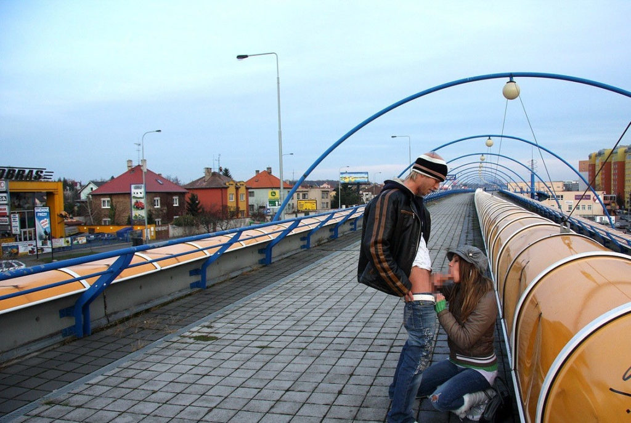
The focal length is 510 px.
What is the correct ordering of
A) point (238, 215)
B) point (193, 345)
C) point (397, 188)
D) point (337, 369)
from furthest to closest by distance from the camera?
point (238, 215) → point (193, 345) → point (337, 369) → point (397, 188)

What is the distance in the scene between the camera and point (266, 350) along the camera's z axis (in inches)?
209

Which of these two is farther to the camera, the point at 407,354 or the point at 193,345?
the point at 193,345

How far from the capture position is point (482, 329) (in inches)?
134

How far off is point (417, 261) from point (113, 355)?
11.7ft

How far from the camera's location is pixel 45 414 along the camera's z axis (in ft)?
12.6

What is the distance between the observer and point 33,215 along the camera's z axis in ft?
144

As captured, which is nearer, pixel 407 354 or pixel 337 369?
pixel 407 354

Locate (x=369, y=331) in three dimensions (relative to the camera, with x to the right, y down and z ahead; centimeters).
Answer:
(63, 140, 594)

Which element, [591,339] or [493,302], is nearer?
[591,339]

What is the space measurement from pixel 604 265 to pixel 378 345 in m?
2.90

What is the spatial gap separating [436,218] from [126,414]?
74.0 feet

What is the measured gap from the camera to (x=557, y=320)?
243cm

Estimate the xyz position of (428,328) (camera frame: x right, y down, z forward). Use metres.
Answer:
(0.72, 0.75, 3.26)

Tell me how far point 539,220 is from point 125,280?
17.4 feet

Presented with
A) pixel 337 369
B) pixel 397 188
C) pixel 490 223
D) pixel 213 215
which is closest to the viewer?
pixel 397 188

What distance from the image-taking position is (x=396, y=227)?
312 centimetres

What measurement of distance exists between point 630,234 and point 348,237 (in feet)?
27.5

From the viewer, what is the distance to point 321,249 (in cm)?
1392

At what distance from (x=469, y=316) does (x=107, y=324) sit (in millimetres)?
4595

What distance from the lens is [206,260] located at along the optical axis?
27.5 feet

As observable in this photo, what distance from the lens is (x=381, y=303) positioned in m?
7.36

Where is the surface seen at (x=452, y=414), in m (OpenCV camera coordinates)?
(1.00, 1.48, 3.72)
